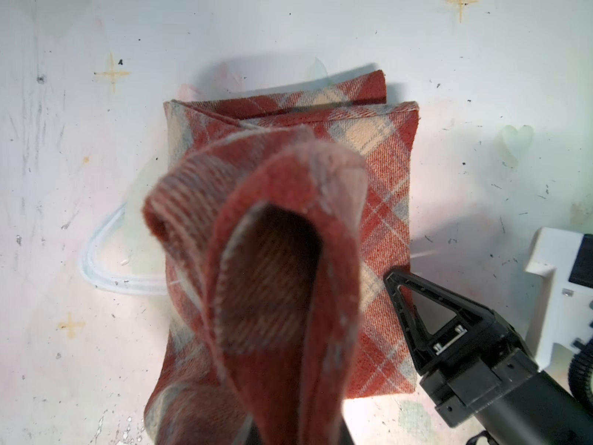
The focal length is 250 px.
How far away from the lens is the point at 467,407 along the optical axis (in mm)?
150

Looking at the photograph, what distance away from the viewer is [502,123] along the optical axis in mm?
255

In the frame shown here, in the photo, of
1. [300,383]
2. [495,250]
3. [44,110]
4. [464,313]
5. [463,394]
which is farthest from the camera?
[495,250]

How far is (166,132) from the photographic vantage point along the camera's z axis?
23.2cm

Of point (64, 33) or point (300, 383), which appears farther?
point (64, 33)

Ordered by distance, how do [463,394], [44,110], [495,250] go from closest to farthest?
[463,394]
[44,110]
[495,250]

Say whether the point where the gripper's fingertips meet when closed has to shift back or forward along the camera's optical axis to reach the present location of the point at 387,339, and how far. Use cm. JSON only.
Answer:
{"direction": "forward", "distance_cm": 10.2}

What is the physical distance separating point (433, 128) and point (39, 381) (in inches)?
17.20

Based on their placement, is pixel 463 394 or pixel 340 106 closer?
pixel 463 394

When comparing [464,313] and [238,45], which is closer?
[464,313]

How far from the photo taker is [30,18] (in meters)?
0.223

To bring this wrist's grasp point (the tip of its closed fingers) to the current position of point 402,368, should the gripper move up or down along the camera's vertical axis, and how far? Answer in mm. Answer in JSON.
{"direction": "down", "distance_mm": 49}

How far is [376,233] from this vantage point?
0.203 m

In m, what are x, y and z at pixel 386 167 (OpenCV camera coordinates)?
(0.072, -0.039, 0.200)

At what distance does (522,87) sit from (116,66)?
0.383 m

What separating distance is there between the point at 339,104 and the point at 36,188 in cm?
28.0

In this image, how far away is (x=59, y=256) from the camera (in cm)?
22.5

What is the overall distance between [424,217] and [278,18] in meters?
0.222

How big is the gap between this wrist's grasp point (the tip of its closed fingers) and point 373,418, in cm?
21.7

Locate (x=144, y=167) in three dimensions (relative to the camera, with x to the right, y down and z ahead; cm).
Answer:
(-13.8, -4.6, 23.0)

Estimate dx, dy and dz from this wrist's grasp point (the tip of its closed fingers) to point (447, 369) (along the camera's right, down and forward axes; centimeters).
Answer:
(10.3, 3.6, 7.3)

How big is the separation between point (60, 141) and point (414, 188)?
0.328 m

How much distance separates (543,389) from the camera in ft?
0.489

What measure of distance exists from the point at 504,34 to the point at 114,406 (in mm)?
504

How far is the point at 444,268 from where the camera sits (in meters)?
0.252

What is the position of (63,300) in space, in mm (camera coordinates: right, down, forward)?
(-215, 67, 226)

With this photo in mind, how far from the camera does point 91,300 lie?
0.746ft
